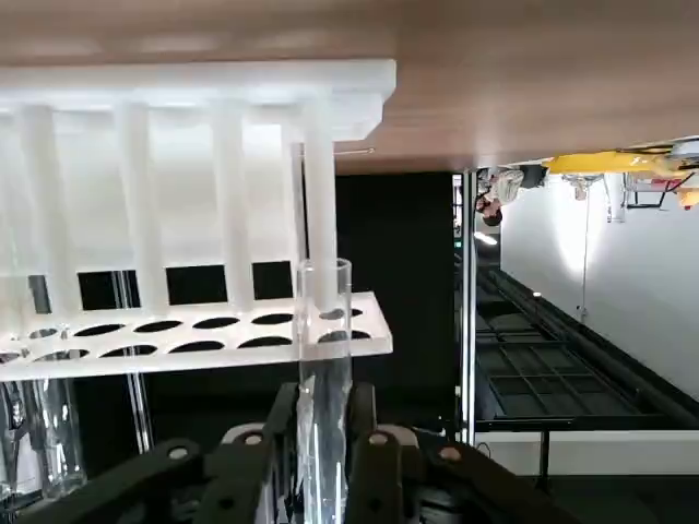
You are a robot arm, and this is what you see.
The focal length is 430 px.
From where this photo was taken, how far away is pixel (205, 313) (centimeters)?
The camera sees pixel (205, 313) at a depth of 21.1cm.
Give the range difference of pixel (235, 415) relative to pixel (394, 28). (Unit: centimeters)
Relative to pixel (394, 28), pixel (235, 415) is further back by 139.4cm.
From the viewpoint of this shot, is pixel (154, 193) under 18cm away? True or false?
true
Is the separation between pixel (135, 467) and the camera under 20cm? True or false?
true
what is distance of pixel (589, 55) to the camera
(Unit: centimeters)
The distance between the lens and pixel (589, 55) is 12.0cm.
